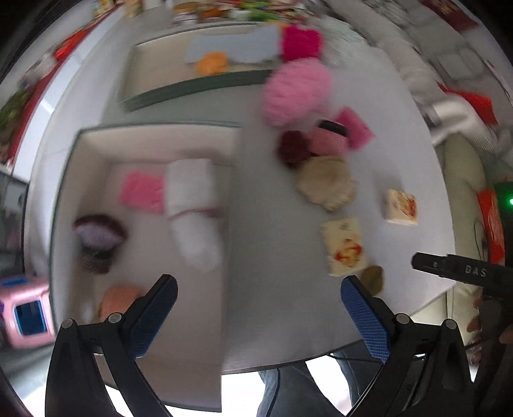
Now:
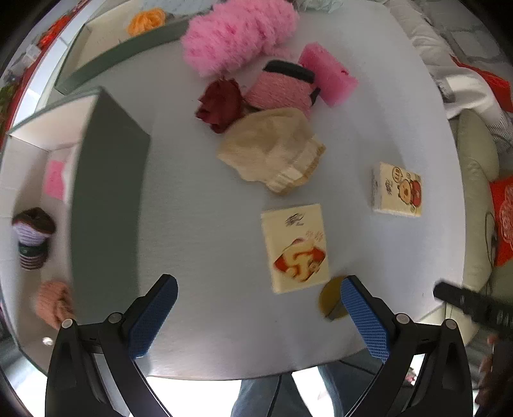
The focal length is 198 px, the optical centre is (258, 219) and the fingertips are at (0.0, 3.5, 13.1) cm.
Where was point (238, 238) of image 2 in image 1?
[307, 240]
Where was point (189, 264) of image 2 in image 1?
[275, 259]
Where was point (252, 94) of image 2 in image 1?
[312, 143]
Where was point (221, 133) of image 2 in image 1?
[294, 169]
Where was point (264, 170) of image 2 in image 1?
[326, 196]
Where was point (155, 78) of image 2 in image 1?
[230, 116]
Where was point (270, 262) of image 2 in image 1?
[330, 256]
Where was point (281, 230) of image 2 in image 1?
[337, 233]
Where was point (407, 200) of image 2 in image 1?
[407, 213]
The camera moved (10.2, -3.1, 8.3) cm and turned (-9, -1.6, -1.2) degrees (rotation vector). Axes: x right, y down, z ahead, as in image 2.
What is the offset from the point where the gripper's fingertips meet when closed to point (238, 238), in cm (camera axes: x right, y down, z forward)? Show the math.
In image 1: (307, 240)
Lens distortion: small
Without the rotation = (307, 240) rotated by (9, 1.6, 1.2) degrees = (313, 210)
Disparity in x = 313 − 238 = 75 px
Pixels from centre = 313 − 258 = 55 px
Depth = (focal length × move right − pixels from centre × move ahead) / disparity = (198 × 10.2 − 55 × 8.3) / 75 = (2019.6 − 456.5) / 75 = 1563.1 / 75 = 20.8 cm
Right of the camera = (x − centre x) × depth / focal length = (238 − 258) × 20.8 / 198 = -2.1 cm
Down from the camera = (y − centre y) × depth / focal length = (238 − 219) × 20.8 / 198 = 2.0 cm
Offset = (right, down, depth) − fingertips = (-2.1, 2.0, 20.8) − (0.0, 3.5, 13.1) = (-2.1, -1.5, 7.7) cm
If I closed now, would that point be between the fingertips? no
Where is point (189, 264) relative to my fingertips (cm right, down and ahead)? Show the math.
In image 1: (275, 259)
Lens distortion: small
Without the rotation = (275, 259) rotated by (9, 1.6, 1.2) degrees = (280, 228)
Disparity in x = 280 − 189 = 91 px
Pixels from centre = 280 − 258 = 22 px
Depth = (focal length × move right − pixels from centre × move ahead) / disparity = (198 × 10.2 − 22 × 8.3) / 91 = (2019.6 − 182.6) / 91 = 1837 / 91 = 20.2 cm
Right of the camera ≈ -7.4 cm
Down from the camera ≈ 4.8 cm
Offset = (right, down, depth) − fingertips = (-7.4, 4.8, 20.2) − (0.0, 3.5, 13.1) = (-7.4, 1.3, 7.1) cm
If I closed now, would that point be between the fingertips? no
